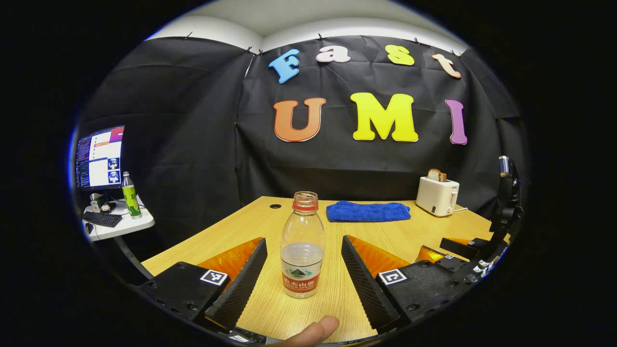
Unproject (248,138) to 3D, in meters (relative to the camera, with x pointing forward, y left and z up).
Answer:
(0.798, 0.334, 0.235)

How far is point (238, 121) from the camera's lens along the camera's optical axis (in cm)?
79.4

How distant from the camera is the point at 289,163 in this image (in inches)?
30.28

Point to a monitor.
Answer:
(100, 156)

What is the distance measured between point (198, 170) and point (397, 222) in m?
0.90

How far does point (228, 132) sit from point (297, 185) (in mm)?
517

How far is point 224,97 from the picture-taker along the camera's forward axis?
2.292 feet

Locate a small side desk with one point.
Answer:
(123, 224)

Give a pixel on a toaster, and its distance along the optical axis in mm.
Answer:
[437, 195], 452 mm

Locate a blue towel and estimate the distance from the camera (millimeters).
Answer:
(368, 211), 528 millimeters

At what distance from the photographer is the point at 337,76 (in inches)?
28.13

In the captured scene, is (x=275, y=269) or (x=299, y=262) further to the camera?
(x=275, y=269)

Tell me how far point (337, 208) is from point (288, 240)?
0.45 meters

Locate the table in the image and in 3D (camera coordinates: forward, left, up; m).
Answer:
[395, 233], at (0.380, -0.268, -0.204)

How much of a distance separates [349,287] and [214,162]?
0.80 metres

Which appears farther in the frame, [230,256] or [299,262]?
[299,262]

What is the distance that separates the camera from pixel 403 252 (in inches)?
11.06

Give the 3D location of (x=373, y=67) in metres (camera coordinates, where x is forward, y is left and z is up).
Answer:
(0.640, -0.397, 0.744)

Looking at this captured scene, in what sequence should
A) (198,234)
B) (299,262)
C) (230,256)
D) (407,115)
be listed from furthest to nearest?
1. (407,115)
2. (198,234)
3. (299,262)
4. (230,256)

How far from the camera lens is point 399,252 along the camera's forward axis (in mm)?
283

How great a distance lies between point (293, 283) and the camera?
0.15 metres

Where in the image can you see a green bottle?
(130, 195)

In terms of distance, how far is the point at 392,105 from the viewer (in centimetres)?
63.0
